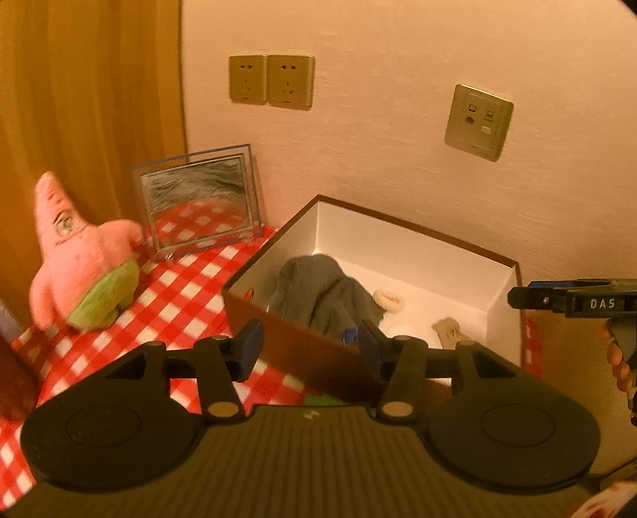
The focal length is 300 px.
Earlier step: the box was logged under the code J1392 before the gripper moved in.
- Is pixel (397,94) farther from the camera than the cream scrunchie near (389,300), or is it the other way around?
- the cream scrunchie near (389,300)
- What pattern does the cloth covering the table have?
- It has a red and white checked pattern.
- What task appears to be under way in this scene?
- Sorting items in a box
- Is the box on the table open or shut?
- Open
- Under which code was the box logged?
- J1392
